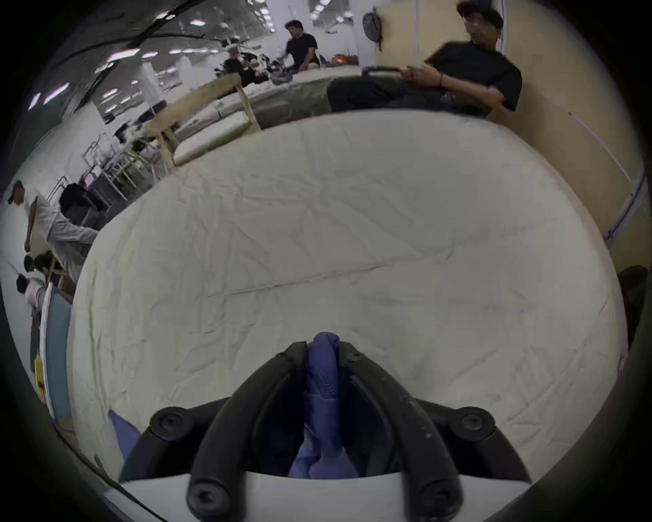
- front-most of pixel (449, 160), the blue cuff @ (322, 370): The blue cuff @ (322, 370)
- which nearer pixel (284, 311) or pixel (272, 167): Pixel (284, 311)
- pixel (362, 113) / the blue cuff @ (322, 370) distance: 63.3 cm
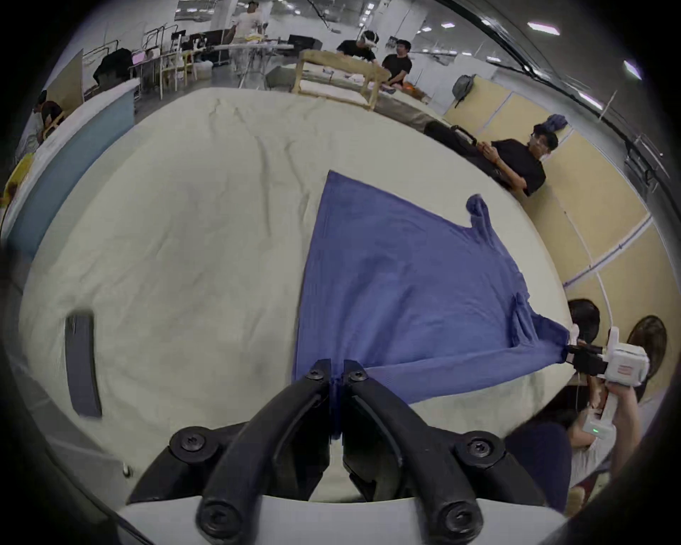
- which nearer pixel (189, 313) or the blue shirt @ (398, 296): Pixel (189, 313)
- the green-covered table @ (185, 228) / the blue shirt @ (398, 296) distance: 30.9 cm
